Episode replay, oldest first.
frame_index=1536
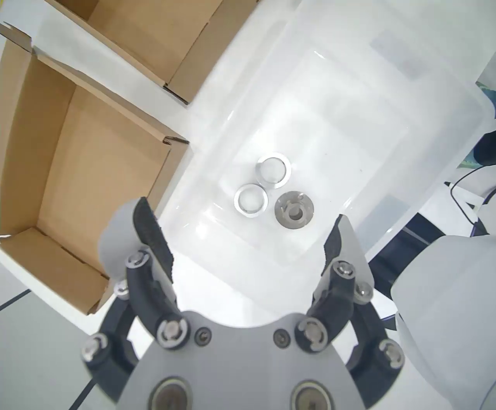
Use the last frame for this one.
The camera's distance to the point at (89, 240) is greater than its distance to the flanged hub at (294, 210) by 6.6 centimetres.
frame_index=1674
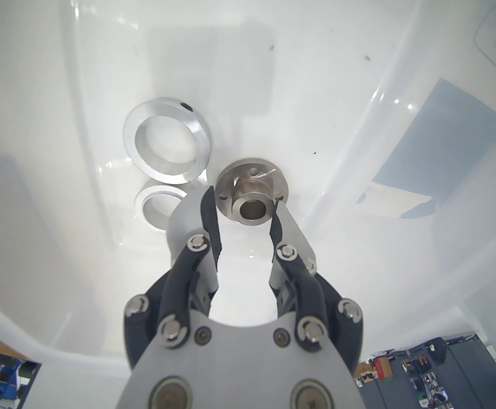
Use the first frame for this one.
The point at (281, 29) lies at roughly 22.2 centimetres from the camera.
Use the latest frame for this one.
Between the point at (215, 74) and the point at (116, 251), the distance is 18.1 centimetres.
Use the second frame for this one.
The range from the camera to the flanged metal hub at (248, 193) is 12.2 centimetres.
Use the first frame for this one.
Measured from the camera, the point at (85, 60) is 25.6 centimetres away.
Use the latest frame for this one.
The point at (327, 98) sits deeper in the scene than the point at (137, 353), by 4.9 centimetres.
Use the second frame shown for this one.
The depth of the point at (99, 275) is 20.4 centimetres.
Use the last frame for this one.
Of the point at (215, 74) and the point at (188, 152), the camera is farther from the point at (188, 152).
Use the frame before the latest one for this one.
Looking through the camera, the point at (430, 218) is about 60.0 centimetres away.
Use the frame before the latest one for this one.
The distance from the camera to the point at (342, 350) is 33.7 centimetres.
